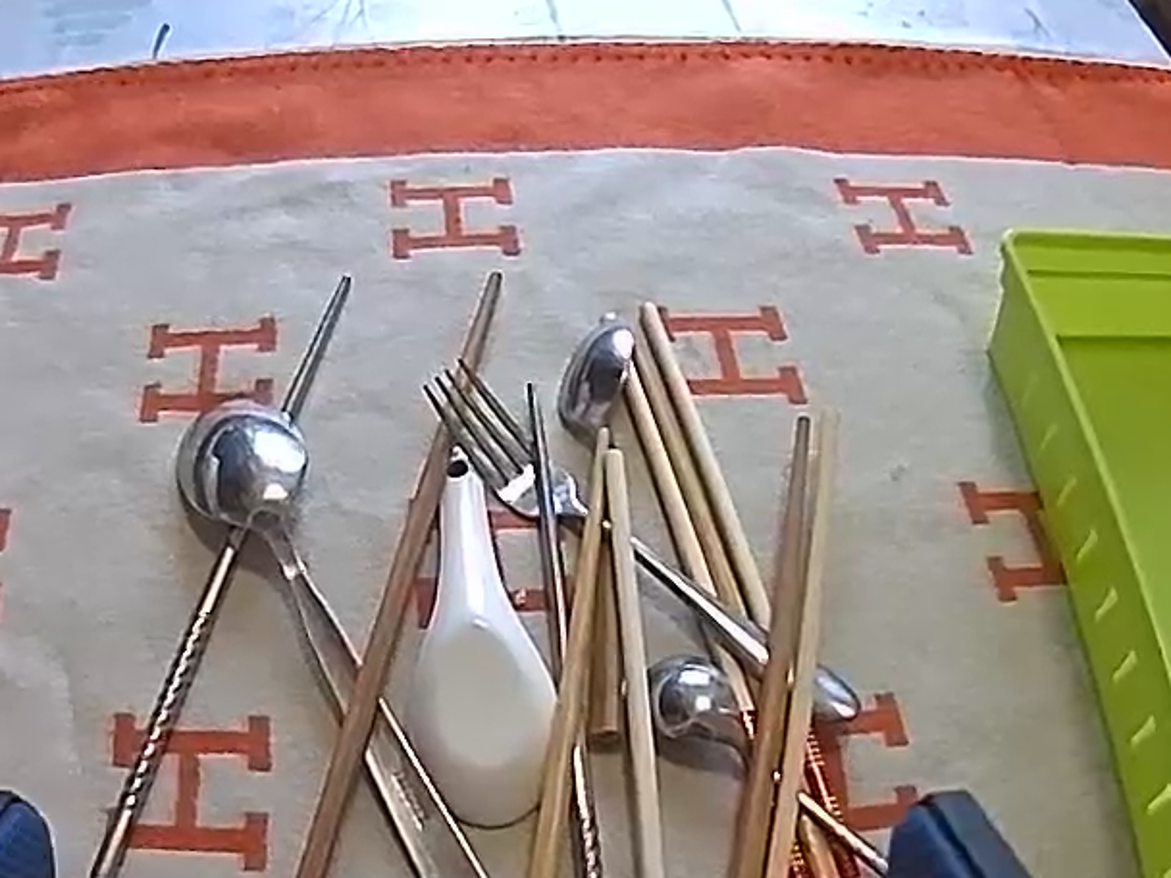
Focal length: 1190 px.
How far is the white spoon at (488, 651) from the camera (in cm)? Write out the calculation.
Real size ~ 3.4 cm
Opposite edges: (421, 640), (546, 662)
Size in pixels = sqrt((546 - 421)**2 + (662 - 640)**2) = 127 px
Depth = focal length * real size / size in pixels = 1190 * 3.4 / 127 = 31.9 cm
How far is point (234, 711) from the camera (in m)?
0.323
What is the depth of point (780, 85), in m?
0.485
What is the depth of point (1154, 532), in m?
0.345
